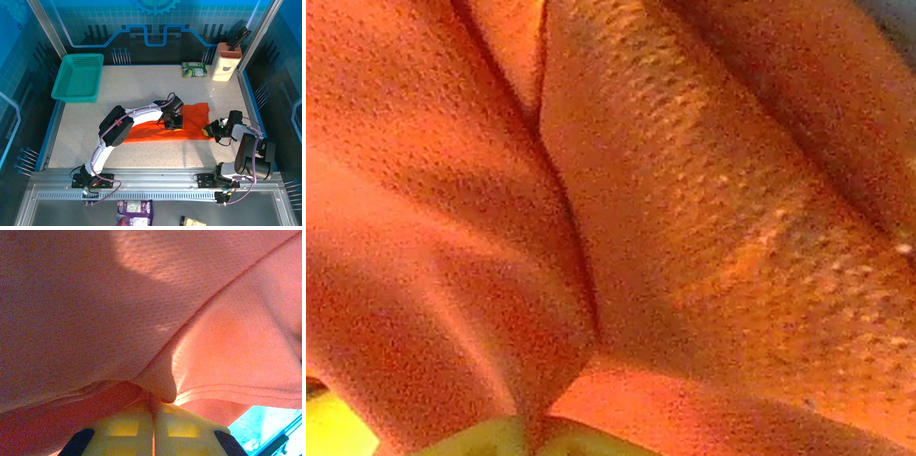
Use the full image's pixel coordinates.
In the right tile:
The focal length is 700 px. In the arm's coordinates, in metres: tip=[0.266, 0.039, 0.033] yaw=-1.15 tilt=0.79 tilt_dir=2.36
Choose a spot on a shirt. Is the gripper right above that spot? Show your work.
Shirt: at (397, 116)
Going straight down, the gripper lands at: (590, 397)
Offset right in the image: about -0.026 m
Offset up in the image: about 0.040 m
Image right, in the arm's axes = (cos(yaw), sin(yaw)) = (cos(-1.15), sin(-1.15)) = (0.408, -0.913)
Image up, in the arm's axes = (-sin(yaw), cos(yaw)) = (0.913, 0.408)
Move = offset right * image right + offset up * image up = -0.026 * (0.408, -0.913) + 0.040 * (0.913, 0.408) = (0.026, 0.040) m
Goal = tip + move = (0.266, 0.039) + (0.026, 0.040) = (0.292, 0.079) m
Length of the move = sqrt(0.026^2 + 0.040^2) = 0.048 m
Lined up (within 0.02 m)? 0.048 >= 0.02, so no
